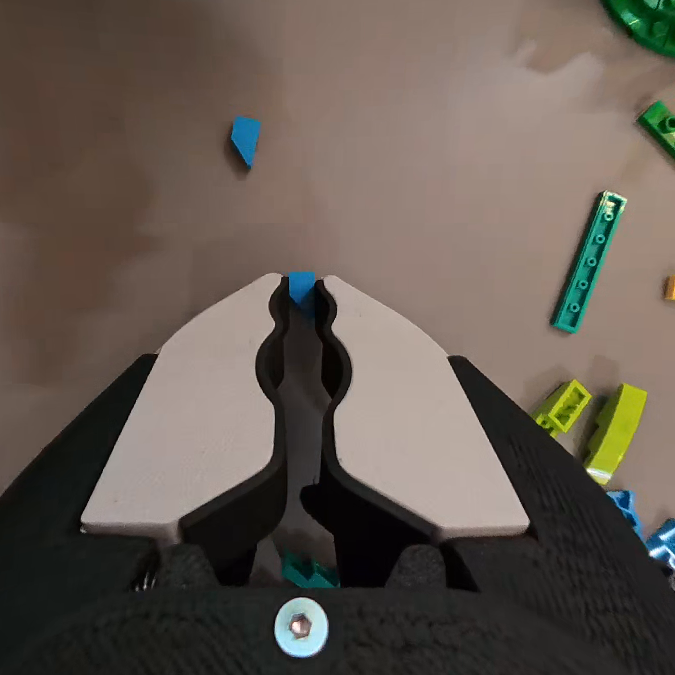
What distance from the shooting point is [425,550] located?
64 millimetres

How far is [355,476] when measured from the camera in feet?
0.238

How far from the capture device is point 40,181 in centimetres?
13.5

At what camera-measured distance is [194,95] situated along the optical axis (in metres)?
0.139

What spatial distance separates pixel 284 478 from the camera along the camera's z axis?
80 mm

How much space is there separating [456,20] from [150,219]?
12.0 centimetres

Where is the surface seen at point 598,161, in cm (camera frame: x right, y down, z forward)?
(8.6, -6.0, 15.7)

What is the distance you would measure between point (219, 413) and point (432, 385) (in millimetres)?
40

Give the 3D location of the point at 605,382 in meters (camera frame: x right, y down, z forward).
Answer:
(0.088, 0.014, 0.162)

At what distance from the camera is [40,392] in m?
0.139

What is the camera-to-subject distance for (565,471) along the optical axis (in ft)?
0.249

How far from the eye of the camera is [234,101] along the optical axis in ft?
0.462

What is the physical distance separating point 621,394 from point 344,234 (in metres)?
0.101

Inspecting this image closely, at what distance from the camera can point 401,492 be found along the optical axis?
71 mm

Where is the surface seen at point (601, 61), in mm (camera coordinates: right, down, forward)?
(87, -93, 155)

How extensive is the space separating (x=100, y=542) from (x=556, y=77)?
0.180m
